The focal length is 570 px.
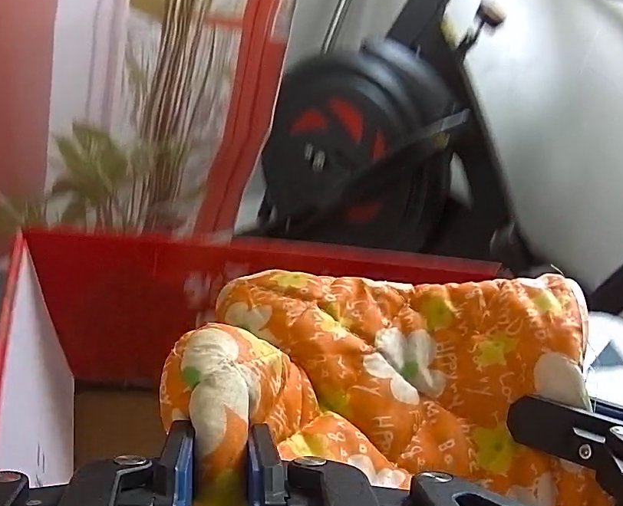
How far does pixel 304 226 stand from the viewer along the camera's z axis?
4.105 feet

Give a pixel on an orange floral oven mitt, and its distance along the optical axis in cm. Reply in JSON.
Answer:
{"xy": [389, 365], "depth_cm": 21.1}

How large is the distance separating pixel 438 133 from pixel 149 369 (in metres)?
0.761

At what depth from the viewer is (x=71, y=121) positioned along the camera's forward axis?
0.664 metres

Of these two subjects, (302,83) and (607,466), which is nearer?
(607,466)

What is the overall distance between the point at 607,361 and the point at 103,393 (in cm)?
52.7

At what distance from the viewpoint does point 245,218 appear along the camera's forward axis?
1404mm

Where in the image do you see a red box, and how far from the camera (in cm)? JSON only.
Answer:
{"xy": [120, 311], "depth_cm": 31.2}

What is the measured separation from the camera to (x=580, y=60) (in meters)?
1.043

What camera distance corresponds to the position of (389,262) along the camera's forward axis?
1.138 ft

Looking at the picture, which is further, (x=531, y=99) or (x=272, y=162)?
(x=272, y=162)

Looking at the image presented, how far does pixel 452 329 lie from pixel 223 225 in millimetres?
828

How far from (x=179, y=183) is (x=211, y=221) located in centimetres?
13.3

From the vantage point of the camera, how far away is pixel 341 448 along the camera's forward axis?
0.174 meters

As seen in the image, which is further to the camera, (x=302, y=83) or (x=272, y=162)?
(x=272, y=162)

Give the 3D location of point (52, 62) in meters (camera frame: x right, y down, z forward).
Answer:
(-0.294, -0.231, 0.598)

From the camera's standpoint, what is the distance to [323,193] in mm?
1191

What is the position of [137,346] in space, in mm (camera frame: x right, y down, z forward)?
(-104, 56, 331)

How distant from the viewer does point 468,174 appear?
39.38 inches
